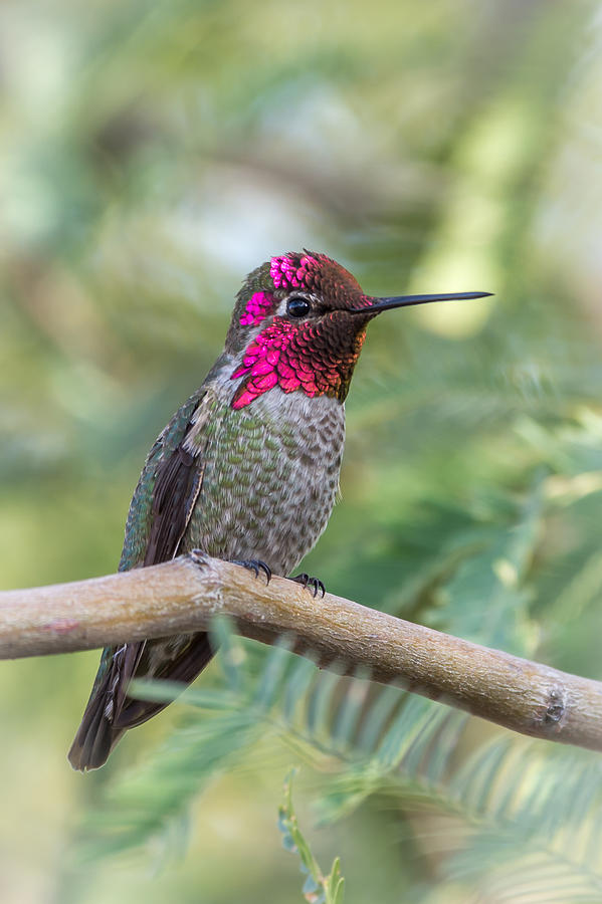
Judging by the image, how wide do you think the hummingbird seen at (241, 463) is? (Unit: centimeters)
3

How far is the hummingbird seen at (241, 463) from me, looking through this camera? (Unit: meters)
0.24

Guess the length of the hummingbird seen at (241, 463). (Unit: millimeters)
90

